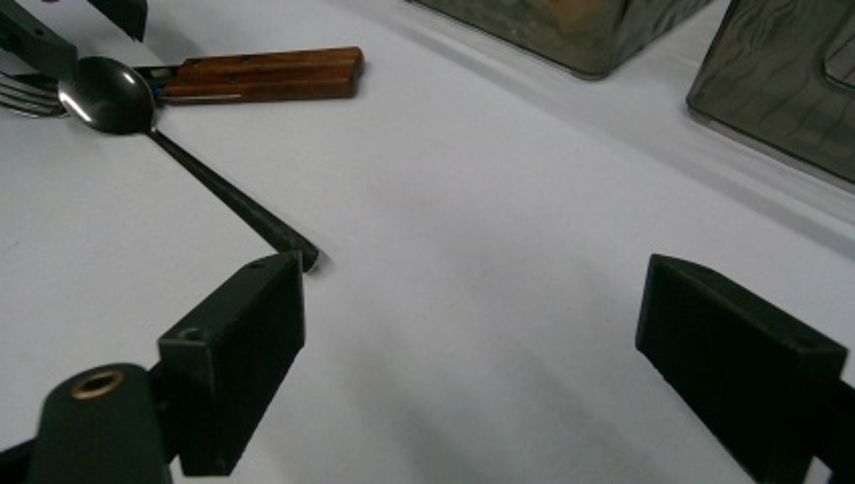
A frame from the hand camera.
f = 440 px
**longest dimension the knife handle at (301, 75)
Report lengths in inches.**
3.9

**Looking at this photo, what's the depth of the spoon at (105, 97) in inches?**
8.2

